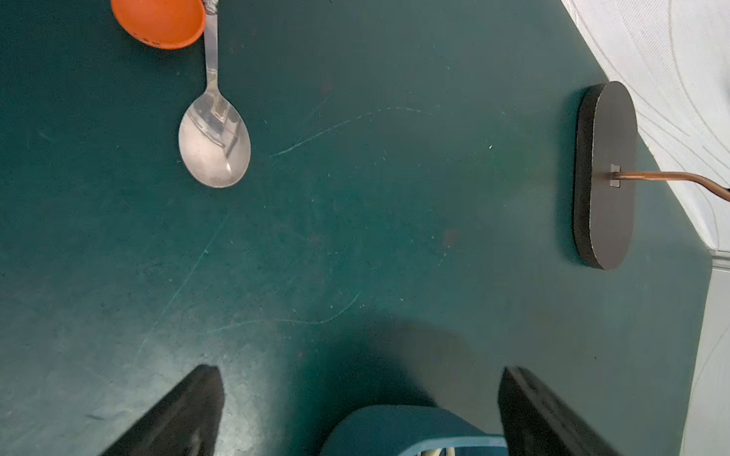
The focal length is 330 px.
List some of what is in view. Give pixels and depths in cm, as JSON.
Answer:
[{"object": "steel spoon", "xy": [214, 144], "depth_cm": 17.0}, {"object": "box", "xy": [385, 431], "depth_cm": 21.4}, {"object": "orange spoon", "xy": [159, 6], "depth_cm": 15.8}]

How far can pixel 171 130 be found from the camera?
0.578 feet

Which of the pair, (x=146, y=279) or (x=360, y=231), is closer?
(x=146, y=279)

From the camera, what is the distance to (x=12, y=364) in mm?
153

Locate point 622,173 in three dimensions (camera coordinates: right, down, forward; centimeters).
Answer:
(31.2, -6.3, 39.9)

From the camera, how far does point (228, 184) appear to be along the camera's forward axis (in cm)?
17.8

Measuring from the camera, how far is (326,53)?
0.718 ft

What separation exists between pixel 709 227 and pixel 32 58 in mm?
947

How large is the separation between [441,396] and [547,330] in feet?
0.53

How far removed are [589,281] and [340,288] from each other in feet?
1.15

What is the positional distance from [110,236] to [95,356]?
0.06 meters

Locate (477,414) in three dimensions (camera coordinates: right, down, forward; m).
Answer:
(0.106, 0.163, 0.325)

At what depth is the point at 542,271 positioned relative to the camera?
367 millimetres

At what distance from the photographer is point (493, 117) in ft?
1.02

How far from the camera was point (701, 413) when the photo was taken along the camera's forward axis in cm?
62.5

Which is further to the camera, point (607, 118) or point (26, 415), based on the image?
point (607, 118)

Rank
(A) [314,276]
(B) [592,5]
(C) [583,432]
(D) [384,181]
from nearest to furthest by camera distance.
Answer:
(C) [583,432]
(A) [314,276]
(D) [384,181]
(B) [592,5]

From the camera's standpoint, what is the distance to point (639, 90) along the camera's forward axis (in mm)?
438
